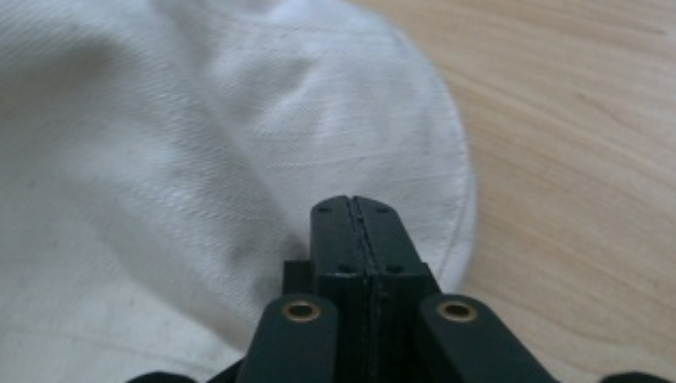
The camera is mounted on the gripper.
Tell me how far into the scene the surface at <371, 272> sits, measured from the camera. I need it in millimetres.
83 mm

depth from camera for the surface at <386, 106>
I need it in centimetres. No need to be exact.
18 cm

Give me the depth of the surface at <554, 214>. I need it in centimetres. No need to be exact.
16 cm

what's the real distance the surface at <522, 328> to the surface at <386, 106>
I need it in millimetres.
91 mm

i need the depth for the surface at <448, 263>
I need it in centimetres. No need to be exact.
14 cm

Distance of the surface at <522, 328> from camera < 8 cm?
No

